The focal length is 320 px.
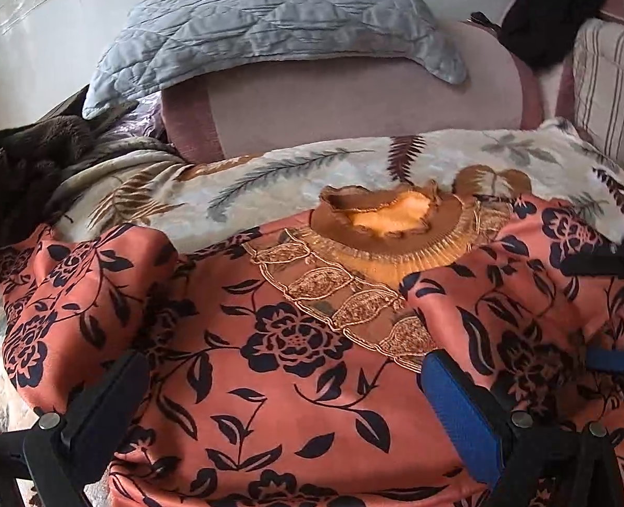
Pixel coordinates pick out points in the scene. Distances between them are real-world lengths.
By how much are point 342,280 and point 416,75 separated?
16.77 inches

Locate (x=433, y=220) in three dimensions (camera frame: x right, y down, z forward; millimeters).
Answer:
(122, -33, 303)

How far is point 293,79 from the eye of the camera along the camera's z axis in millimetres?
464

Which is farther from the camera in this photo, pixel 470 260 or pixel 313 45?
pixel 313 45

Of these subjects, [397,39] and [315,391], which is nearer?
[315,391]

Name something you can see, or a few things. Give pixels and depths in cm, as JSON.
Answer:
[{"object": "grey quilted pillow", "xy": [265, 22], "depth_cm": 36.5}, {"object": "pale leaf-patterned blanket", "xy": [285, 173], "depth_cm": 41.7}]

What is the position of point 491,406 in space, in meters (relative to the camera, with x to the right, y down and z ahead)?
(0.055, 0.045, 0.076)

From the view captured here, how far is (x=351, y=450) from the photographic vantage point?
6.27 inches

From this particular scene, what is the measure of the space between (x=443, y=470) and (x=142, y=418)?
0.187 m

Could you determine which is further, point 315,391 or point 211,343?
point 211,343

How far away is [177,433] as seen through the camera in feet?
0.551

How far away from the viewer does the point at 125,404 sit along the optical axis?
0.082 m

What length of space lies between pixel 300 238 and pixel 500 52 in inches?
24.64

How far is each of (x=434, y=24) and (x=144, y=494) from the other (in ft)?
2.165

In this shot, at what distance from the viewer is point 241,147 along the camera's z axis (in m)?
0.517

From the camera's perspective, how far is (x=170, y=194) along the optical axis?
0.406m

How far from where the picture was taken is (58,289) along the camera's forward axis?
20.9cm

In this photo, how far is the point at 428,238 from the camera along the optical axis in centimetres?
28.7
